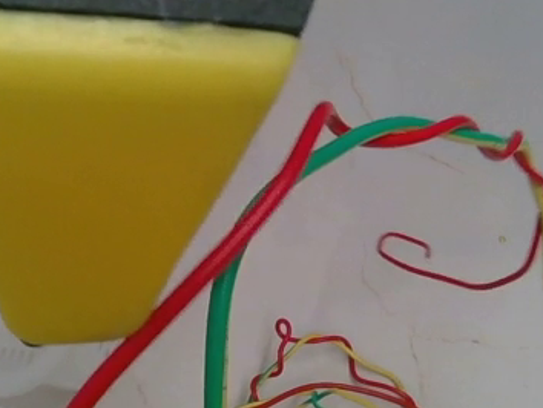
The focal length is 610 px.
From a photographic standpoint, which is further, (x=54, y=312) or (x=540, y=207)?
(x=540, y=207)

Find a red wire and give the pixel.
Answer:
(180, 301)

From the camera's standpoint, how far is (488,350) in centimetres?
34.4

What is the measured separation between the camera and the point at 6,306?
5.7cm

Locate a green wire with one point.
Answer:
(220,348)

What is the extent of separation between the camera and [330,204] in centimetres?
43.8

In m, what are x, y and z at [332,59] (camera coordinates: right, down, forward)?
(0.051, -0.125, 0.532)

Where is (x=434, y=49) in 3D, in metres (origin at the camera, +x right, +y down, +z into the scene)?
(0.129, -0.123, 0.500)

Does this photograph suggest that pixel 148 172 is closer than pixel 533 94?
Yes

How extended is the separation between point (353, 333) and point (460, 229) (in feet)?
0.316

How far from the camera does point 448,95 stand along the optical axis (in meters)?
0.466

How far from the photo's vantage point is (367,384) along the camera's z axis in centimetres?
35.1

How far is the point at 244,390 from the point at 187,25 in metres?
0.351

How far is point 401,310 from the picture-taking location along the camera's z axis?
373 millimetres

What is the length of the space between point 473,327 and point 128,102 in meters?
0.342

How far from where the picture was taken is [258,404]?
1.169ft

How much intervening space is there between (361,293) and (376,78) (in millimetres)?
195

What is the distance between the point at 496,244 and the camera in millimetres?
381
